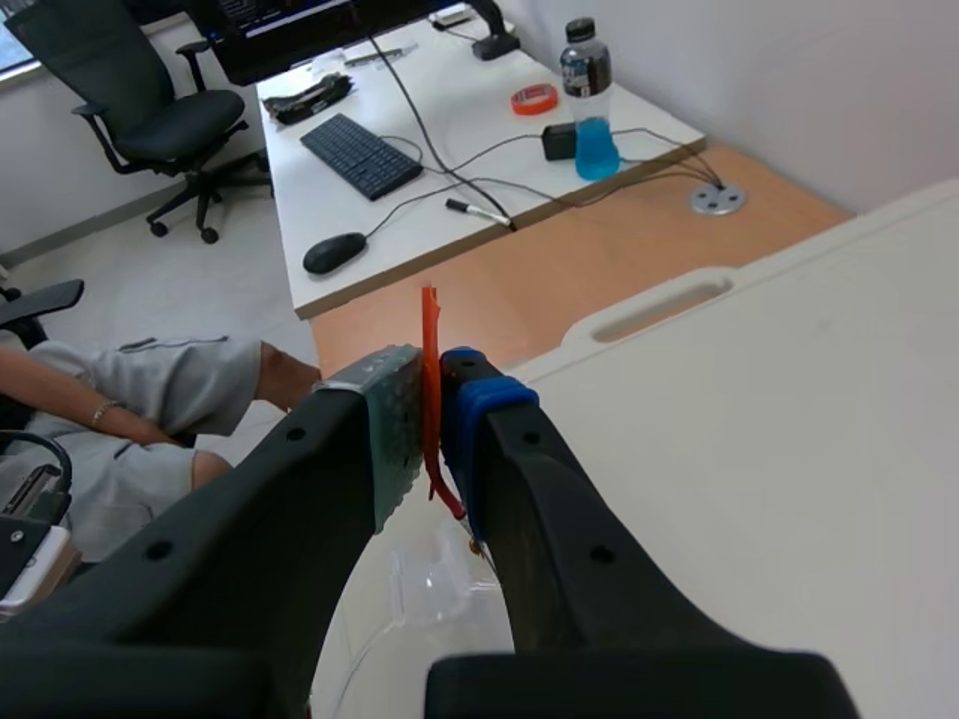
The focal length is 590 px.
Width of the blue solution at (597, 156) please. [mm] 59mm.
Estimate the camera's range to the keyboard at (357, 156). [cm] 114.3cm.
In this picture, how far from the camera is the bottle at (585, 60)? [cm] 78.6cm.
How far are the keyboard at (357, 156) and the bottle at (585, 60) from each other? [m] 0.526m.
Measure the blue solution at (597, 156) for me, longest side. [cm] 9.2cm.
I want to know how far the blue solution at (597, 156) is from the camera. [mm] 897mm.
